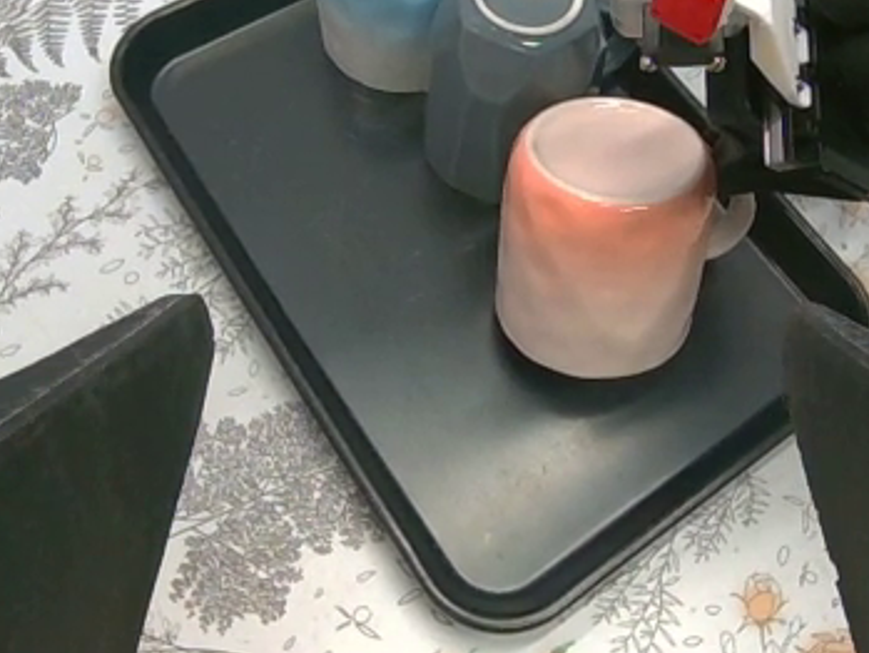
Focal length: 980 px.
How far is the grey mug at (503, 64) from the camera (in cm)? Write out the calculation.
Real span: about 6.2 cm
Edges: (438, 12), (553, 104)
Span in pixels = sqrt((553 - 438)^2 + (104 - 12)^2) = 147 px
Depth = focal length * real span / span in pixels = 980 * 6.2 / 147 = 41.3 cm
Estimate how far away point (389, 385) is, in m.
0.434
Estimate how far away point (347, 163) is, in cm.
48.5
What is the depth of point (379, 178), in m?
0.483
